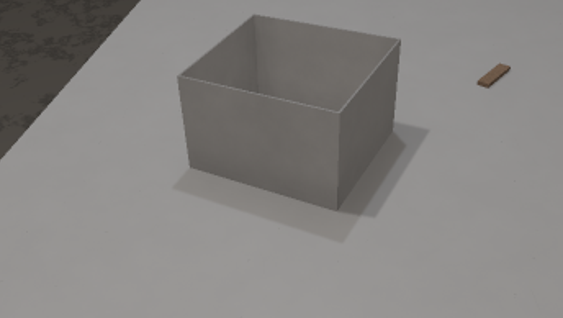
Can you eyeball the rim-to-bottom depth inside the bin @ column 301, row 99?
134 mm
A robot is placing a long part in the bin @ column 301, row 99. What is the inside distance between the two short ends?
205 mm
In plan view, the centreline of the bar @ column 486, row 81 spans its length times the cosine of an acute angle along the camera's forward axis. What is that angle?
42 deg
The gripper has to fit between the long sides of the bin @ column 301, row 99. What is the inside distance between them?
185 mm
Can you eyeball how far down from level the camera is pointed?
36 deg
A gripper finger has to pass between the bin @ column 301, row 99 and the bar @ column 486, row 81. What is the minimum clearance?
180 mm
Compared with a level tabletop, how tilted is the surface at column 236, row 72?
90 deg
